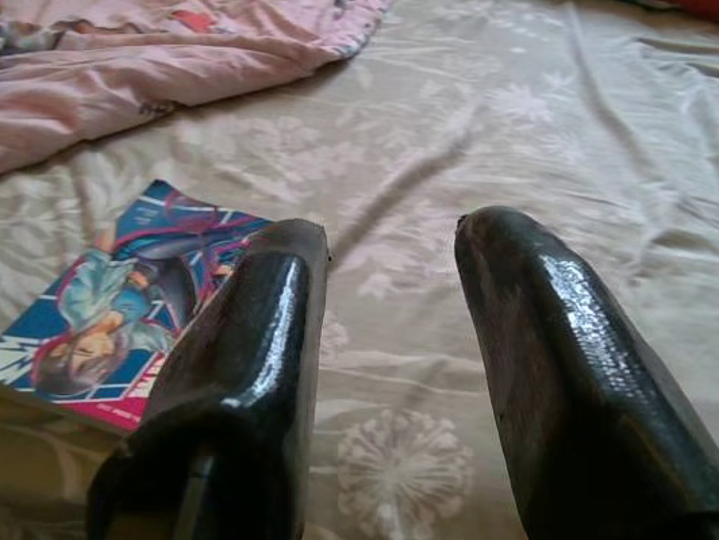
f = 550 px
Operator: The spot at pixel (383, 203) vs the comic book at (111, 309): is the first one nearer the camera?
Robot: No
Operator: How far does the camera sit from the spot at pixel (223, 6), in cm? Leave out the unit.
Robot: 79.0
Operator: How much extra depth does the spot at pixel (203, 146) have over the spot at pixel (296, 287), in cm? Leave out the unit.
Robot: 48.9
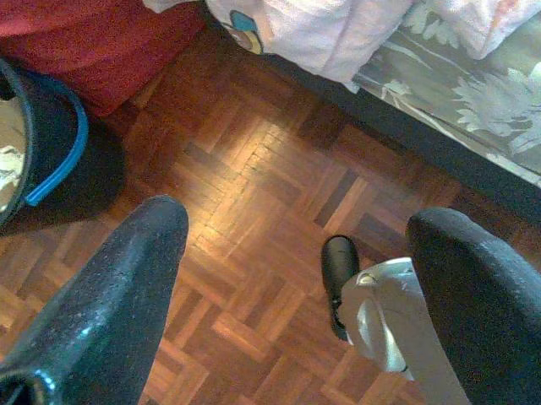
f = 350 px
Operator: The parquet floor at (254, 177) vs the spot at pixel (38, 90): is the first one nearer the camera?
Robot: No
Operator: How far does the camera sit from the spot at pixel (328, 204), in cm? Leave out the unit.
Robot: 66.4
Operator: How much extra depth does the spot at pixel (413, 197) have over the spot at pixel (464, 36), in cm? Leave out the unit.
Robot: 39.1
